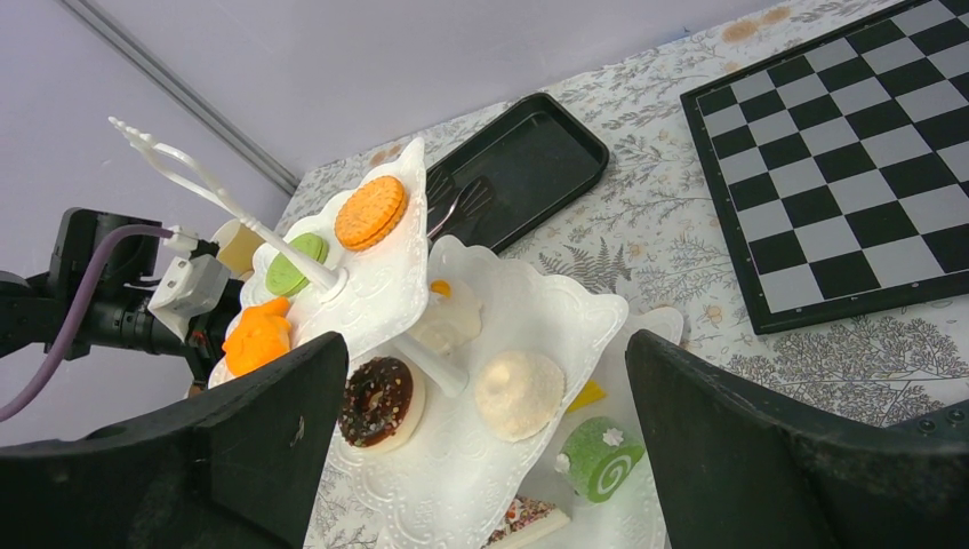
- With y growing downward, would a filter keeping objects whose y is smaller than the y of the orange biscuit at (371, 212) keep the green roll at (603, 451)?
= no
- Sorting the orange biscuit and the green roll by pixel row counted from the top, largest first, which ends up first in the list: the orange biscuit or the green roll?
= the green roll
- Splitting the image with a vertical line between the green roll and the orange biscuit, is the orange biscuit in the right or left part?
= left
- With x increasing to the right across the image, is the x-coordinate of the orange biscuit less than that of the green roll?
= yes
